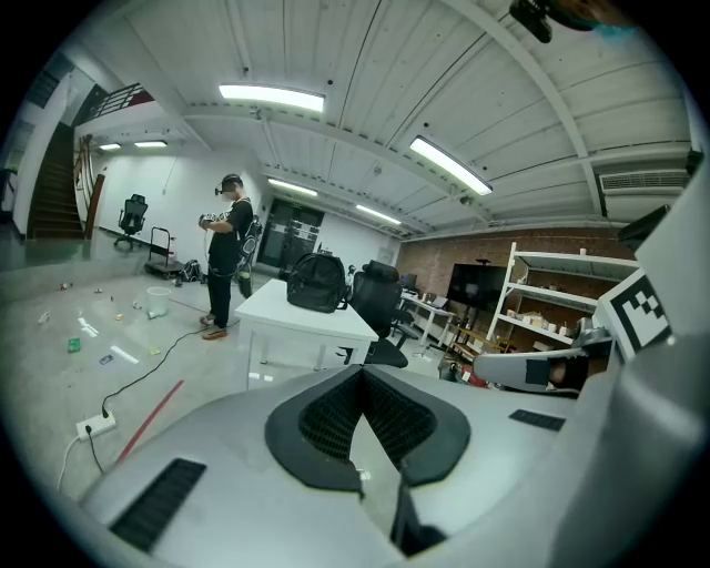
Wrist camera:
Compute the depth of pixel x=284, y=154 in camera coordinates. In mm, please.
2691 mm

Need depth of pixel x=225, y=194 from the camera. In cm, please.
119 cm

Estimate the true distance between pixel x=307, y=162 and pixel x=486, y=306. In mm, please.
4174 mm

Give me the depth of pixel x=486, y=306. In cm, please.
224 cm

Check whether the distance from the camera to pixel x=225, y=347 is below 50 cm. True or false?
false

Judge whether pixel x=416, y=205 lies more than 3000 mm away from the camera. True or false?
true

